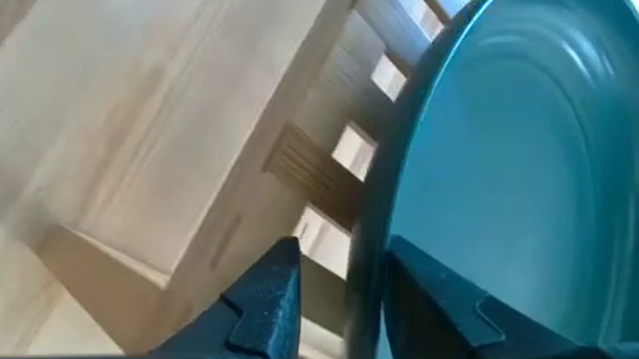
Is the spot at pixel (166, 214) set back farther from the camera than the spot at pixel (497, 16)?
yes

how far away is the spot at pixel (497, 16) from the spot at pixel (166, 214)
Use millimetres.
The actual distance between the spot at pixel (166, 214) and the spot at pixel (497, 16) is close to 207 millimeters.

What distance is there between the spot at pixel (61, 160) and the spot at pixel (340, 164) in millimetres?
The 3D distance between the spot at pixel (61, 160) and the spot at pixel (340, 164) comes to 173 millimeters.

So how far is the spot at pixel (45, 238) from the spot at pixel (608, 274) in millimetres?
The Euclidean distance from the spot at pixel (45, 238) to the spot at pixel (608, 274) measures 263 millimeters.

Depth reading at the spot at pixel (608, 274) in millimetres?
The estimated depth of the spot at pixel (608, 274) from the camera is 208 millimeters.

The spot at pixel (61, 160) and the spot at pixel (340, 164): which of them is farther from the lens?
Comparing how far the spot at pixel (61, 160) and the spot at pixel (340, 164) are from the camera, the farther is the spot at pixel (61, 160).

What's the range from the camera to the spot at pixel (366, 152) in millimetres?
In camera coordinates, the spot at pixel (366, 152) has a depth of 141 millimeters.

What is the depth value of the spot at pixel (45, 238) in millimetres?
The z-distance from the camera to the spot at pixel (45, 238) is 236 millimeters.

